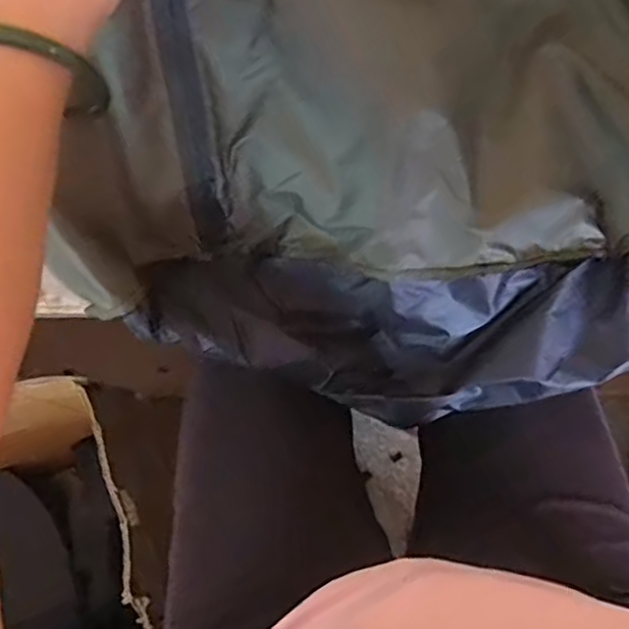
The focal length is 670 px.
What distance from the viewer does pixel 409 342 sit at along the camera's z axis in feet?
1.538

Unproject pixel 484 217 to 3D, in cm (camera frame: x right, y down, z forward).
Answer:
(10.6, -6.0, 41.8)

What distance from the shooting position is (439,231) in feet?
1.347

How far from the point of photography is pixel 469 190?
412 millimetres

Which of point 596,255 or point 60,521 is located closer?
point 596,255

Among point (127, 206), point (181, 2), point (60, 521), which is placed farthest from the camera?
point (60, 521)

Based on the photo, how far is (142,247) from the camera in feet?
1.449

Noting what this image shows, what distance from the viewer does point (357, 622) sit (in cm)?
36.0

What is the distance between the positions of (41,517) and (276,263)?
0.711 meters

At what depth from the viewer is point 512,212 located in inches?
16.79

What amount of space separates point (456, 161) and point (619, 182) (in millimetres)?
116

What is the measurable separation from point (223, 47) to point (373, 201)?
125 millimetres

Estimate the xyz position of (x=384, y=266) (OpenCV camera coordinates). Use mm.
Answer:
(44, -30, 420)

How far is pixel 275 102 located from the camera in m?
0.400

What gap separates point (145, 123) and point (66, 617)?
800 millimetres

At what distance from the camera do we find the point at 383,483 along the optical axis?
1143 mm

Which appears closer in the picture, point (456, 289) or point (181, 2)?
point (181, 2)

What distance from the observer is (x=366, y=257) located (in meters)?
0.421

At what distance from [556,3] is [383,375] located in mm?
274

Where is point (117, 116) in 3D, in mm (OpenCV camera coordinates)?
(-116, -117, 399)

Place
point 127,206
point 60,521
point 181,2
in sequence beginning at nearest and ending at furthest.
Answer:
point 181,2, point 127,206, point 60,521

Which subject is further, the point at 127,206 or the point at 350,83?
the point at 127,206

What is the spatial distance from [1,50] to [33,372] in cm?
77.5
